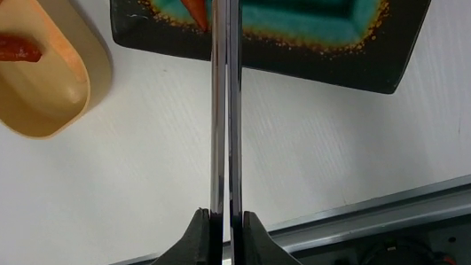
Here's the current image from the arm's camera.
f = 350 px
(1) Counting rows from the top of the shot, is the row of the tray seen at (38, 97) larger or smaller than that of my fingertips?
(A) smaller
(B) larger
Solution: (A) smaller
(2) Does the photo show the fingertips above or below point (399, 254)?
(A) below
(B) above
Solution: (B) above
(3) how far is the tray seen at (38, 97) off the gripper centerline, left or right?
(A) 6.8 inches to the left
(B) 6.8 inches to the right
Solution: (A) 6.8 inches to the left
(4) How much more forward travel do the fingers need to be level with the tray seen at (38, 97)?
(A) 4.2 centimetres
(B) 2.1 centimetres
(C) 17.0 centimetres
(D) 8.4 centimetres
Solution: (C) 17.0 centimetres
